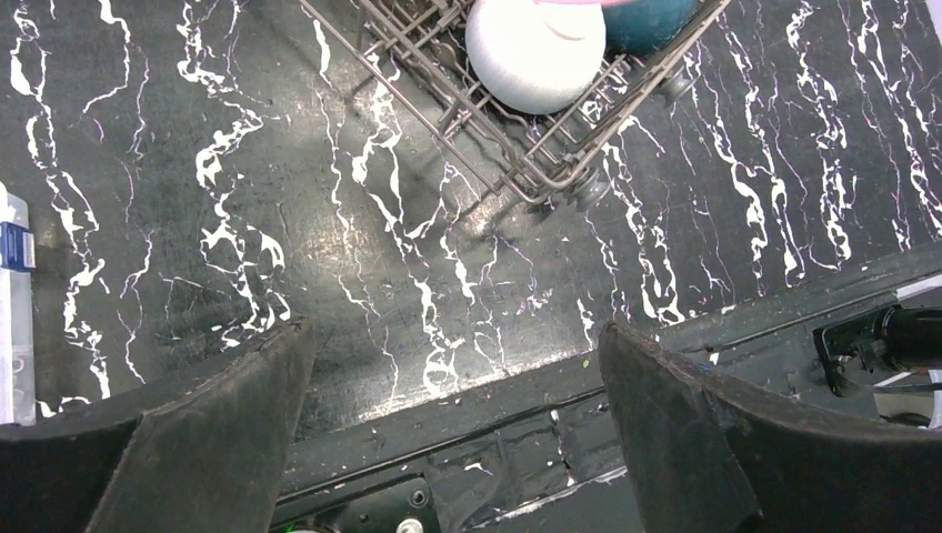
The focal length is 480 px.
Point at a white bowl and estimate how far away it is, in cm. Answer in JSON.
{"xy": [534, 43], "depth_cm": 35.0}
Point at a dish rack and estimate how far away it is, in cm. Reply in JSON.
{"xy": [548, 144], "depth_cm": 42.0}
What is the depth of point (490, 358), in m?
0.379
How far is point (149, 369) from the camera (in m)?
0.312
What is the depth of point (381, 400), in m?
0.351
